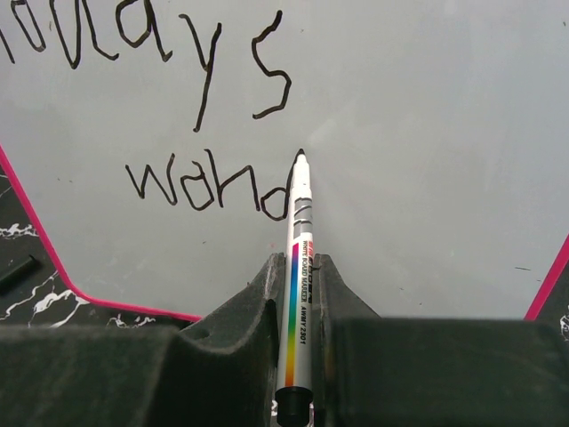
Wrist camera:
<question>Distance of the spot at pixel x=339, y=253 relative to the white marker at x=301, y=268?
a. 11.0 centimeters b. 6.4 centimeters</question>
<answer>a</answer>
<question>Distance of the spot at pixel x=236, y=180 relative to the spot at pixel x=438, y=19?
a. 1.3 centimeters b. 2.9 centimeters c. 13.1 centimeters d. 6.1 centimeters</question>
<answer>c</answer>
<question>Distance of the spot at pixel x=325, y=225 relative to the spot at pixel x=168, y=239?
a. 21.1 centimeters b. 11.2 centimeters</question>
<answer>b</answer>
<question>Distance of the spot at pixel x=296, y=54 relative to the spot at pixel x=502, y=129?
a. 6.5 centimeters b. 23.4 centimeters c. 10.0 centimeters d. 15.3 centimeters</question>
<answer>c</answer>
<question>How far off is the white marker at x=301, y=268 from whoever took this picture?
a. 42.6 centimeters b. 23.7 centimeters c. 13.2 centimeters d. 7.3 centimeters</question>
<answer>c</answer>
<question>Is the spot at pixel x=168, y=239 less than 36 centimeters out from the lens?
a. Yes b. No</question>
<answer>a</answer>
